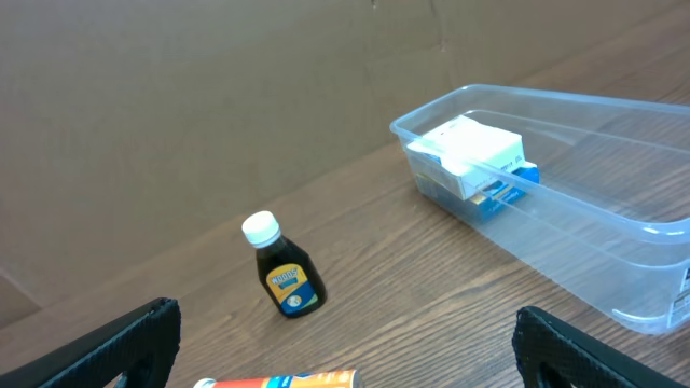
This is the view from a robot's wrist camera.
* **distance camera to the surface at (x=666, y=267):** 182 millimetres
* **distance camera to the surface at (x=286, y=104):** 565 millimetres
* **distance camera to the surface at (x=0, y=189):** 495 millimetres
* **distance camera to the surface at (x=399, y=183):** 504 millimetres
* **distance camera to the surface at (x=660, y=94):** 448 millimetres
* **distance camera to the surface at (x=430, y=105):** 432 millimetres
